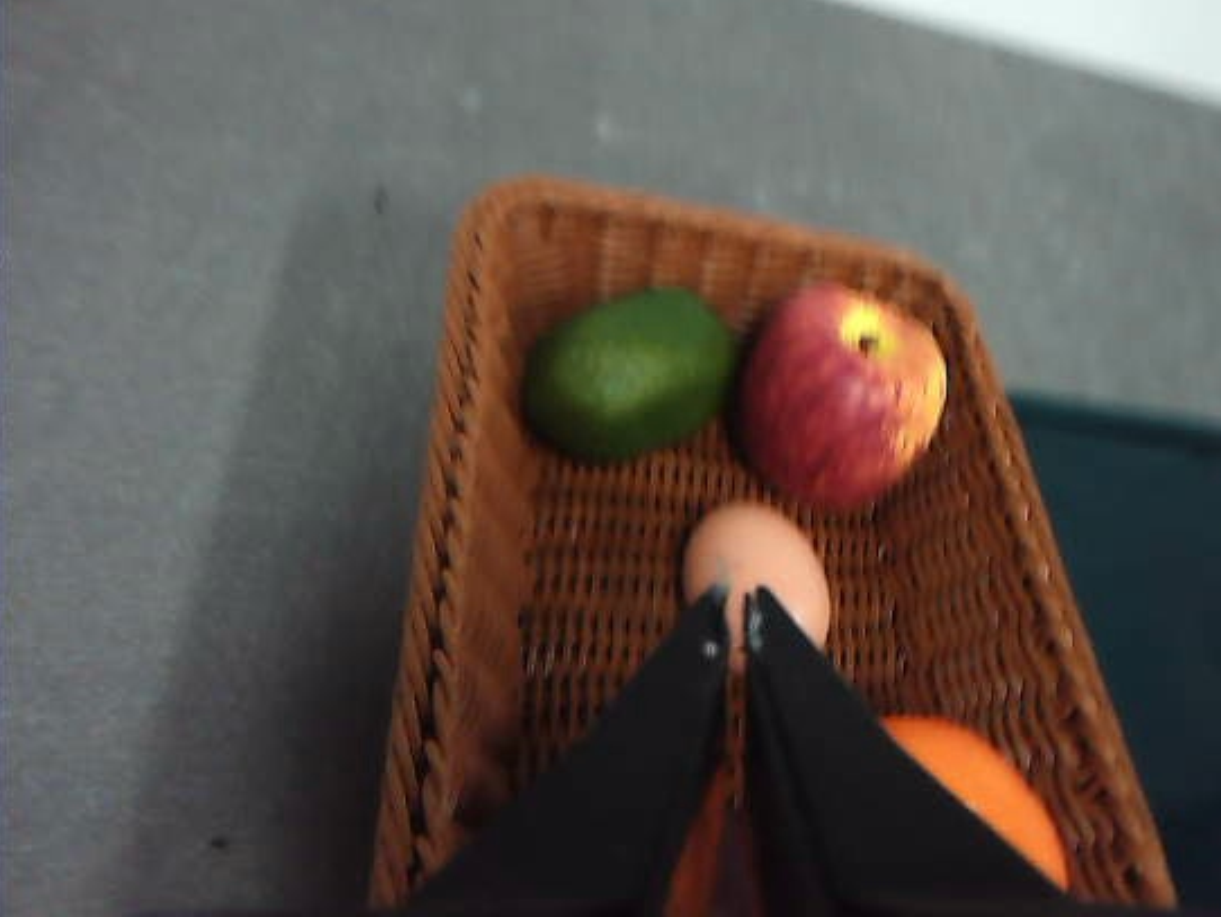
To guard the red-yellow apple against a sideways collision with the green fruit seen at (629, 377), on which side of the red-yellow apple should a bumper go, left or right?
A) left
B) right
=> A)
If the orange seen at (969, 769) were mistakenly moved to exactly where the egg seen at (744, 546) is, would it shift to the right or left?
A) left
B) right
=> A)
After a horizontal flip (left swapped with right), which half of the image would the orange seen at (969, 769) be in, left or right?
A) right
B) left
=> B)
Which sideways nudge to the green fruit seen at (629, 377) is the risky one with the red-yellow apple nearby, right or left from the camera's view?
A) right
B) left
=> A)
